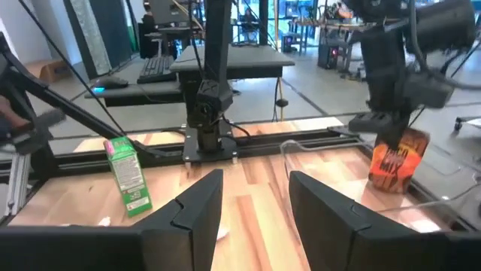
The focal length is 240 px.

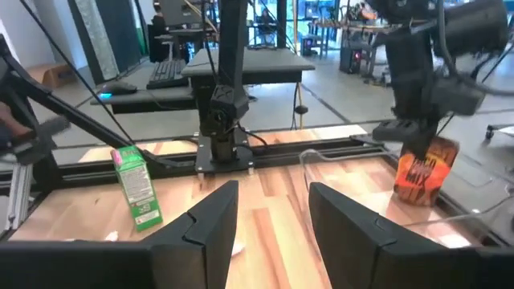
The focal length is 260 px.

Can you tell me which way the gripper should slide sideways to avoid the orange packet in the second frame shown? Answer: Left.
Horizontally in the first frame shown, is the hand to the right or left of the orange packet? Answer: Left.
